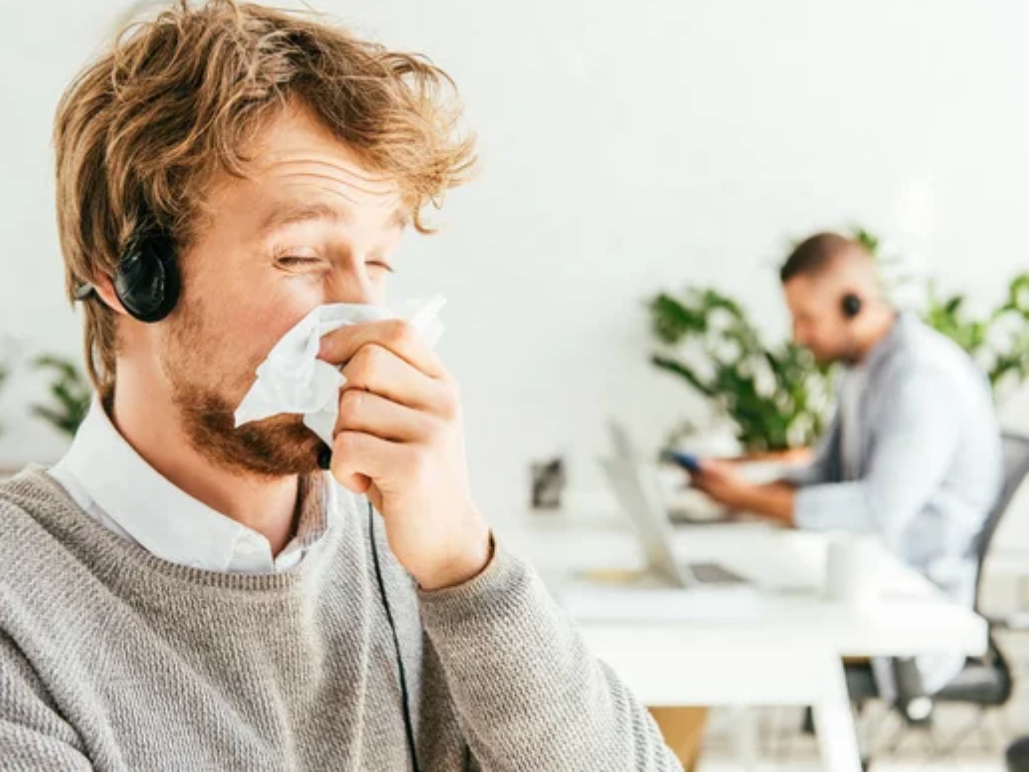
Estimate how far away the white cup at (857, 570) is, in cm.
213.9
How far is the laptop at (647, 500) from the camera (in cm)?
230.5
